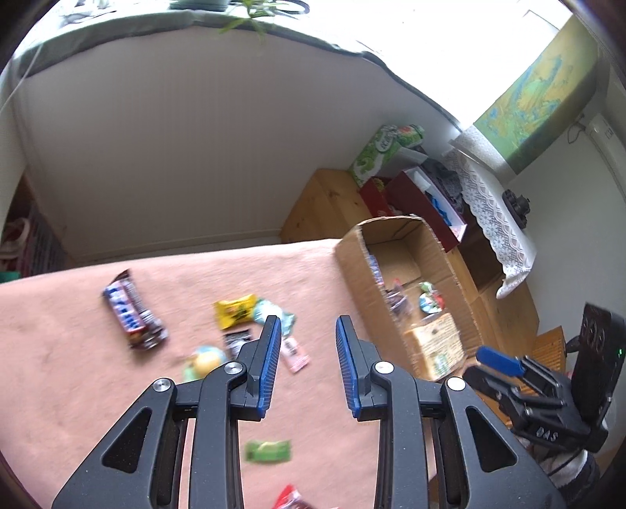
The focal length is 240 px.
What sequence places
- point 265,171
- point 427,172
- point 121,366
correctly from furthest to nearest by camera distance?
1. point 427,172
2. point 265,171
3. point 121,366

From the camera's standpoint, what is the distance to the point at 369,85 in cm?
54.4

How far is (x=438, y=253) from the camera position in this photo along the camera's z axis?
1.162ft

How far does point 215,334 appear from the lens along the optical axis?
21.9 centimetres

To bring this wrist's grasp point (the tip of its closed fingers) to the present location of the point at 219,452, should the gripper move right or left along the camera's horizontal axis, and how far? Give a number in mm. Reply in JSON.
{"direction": "left", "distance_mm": 21}

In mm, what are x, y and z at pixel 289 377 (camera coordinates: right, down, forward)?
(-20, 122, 230)

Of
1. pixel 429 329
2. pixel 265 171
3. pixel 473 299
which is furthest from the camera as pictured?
pixel 473 299

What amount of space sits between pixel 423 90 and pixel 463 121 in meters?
0.34

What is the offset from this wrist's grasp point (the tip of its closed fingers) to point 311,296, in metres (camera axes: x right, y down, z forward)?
(0.004, 0.008, 0.156)

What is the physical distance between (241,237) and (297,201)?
1.000 feet

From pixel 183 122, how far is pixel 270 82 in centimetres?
23.2

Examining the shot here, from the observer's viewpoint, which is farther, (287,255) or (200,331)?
(287,255)

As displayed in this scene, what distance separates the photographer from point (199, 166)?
613 mm

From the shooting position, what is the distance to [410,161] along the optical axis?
2.581 feet

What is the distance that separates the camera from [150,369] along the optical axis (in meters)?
0.17

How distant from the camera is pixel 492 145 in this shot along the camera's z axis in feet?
3.09

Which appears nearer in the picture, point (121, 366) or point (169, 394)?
point (169, 394)

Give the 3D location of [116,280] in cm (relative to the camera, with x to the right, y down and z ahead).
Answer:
(-18.8, 1.9, 18.0)

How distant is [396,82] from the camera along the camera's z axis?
21.46 inches

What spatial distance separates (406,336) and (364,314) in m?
0.07

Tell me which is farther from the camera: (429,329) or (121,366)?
(429,329)

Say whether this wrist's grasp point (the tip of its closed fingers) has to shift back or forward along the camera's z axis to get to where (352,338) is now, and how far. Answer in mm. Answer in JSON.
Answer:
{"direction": "back", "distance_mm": 32}

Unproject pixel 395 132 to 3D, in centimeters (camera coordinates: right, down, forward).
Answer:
(29.3, -43.0, 68.8)

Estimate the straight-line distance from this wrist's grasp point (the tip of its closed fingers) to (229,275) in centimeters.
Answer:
15.2

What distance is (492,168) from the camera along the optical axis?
1.21 metres

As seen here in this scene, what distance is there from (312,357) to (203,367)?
119 mm

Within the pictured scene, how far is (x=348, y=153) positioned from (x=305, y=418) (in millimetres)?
836
